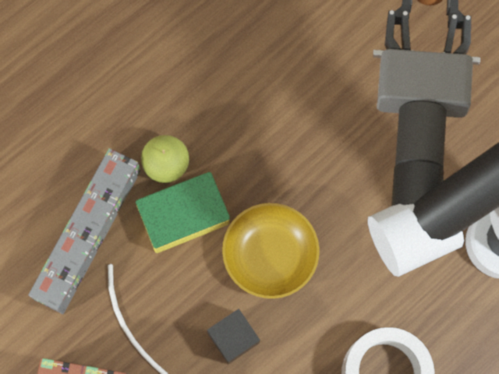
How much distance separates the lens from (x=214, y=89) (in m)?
1.386

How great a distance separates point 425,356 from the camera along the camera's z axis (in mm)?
1261

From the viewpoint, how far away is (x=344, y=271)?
52.42 inches

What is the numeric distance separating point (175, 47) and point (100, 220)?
0.874 ft

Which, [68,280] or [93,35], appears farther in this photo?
[93,35]

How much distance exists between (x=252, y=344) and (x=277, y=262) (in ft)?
0.397

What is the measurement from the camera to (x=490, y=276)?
1330mm

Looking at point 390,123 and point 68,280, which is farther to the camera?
point 390,123

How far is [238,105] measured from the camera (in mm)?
1381

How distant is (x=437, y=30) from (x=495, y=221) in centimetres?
32.5

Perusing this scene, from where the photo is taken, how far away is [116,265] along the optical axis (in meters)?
1.327

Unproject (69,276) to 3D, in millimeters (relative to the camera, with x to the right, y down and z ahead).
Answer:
(-220, 110, 1274)

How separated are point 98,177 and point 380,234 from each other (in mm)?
392

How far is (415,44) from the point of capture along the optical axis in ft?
4.619

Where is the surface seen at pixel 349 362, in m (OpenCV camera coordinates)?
(0.121, 0.212, 1.257)

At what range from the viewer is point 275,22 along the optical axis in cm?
141.0

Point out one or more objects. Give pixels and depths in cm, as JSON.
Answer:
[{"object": "block", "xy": [233, 336], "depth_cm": 126.2}, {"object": "sponge", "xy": [183, 212], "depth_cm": 130.9}]
